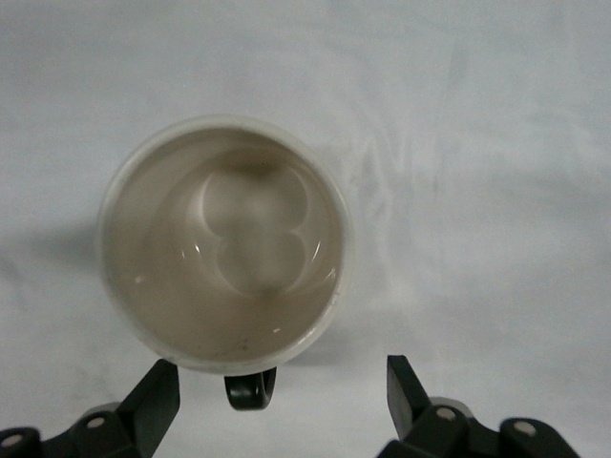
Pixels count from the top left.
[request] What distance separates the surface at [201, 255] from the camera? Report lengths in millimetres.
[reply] 195 mm
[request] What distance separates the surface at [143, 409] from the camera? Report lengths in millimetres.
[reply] 118 mm
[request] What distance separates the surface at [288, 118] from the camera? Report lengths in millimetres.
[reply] 199 mm
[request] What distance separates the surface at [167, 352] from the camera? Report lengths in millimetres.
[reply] 148 mm
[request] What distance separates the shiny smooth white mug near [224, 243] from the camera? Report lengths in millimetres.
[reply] 199 mm
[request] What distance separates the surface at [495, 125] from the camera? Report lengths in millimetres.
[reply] 204 mm
